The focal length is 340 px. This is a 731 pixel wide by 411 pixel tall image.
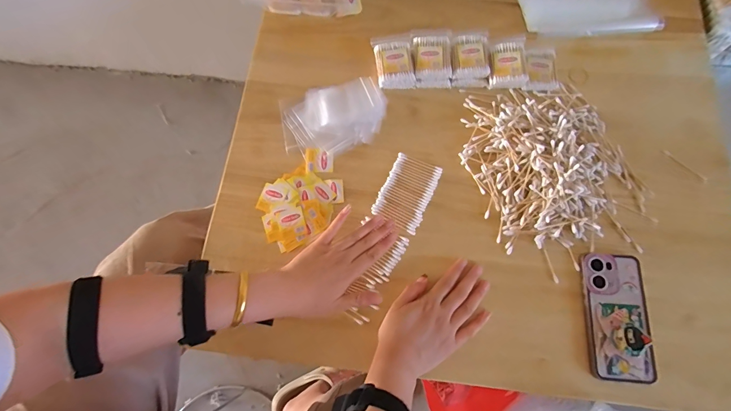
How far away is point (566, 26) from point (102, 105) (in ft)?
4.497

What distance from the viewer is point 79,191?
1071mm

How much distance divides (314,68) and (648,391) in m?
0.664

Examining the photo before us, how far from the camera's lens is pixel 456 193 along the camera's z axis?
1.700ft

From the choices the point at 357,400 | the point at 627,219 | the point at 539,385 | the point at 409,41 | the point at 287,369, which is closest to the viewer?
the point at 357,400

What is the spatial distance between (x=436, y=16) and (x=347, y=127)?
280 millimetres

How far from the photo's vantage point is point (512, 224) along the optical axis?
49.6 centimetres

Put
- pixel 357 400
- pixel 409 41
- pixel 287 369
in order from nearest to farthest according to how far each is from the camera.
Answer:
pixel 357 400 < pixel 409 41 < pixel 287 369

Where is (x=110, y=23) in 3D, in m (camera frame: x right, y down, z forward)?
(-1.059, -0.754, 1.428)

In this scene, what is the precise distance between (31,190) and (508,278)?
1429 millimetres

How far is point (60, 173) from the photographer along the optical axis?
112.4cm

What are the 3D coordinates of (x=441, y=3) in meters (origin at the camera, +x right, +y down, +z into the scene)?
(0.139, -0.369, 0.628)

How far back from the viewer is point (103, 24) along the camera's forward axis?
1424 mm

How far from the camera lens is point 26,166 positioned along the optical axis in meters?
1.123

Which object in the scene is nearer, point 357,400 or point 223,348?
point 357,400

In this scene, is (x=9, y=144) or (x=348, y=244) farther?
(x=9, y=144)

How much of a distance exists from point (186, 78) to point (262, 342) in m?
1.037

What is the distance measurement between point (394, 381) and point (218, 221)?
1.108ft

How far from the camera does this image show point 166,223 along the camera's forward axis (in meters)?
0.540

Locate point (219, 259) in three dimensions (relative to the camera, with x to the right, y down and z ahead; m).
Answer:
(-0.215, 0.080, 0.507)

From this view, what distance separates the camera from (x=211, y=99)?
112.1 centimetres

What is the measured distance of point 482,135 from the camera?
0.527 m

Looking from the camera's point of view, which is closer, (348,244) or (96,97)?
(348,244)
